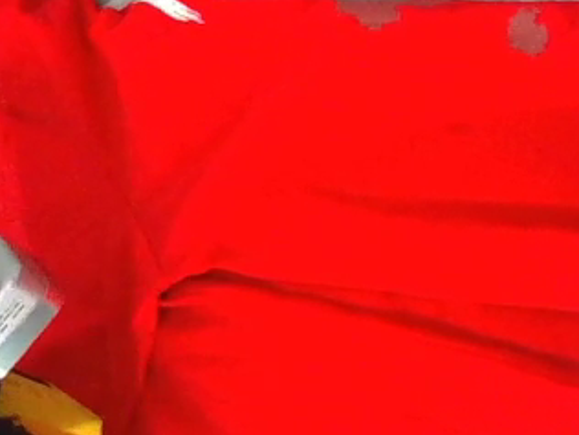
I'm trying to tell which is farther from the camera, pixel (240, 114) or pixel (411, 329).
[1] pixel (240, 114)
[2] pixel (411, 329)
1
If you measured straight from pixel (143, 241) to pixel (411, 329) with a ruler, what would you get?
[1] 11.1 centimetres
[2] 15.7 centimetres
2
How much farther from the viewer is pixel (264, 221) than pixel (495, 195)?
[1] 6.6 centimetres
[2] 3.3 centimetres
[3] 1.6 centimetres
1
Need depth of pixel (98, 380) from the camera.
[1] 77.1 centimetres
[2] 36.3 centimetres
2
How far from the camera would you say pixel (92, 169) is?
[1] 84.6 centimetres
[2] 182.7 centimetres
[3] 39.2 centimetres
3
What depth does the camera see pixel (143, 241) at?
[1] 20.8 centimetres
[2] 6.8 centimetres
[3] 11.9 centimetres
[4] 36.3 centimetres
4
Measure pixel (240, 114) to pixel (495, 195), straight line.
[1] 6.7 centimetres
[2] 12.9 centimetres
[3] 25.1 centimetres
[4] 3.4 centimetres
2
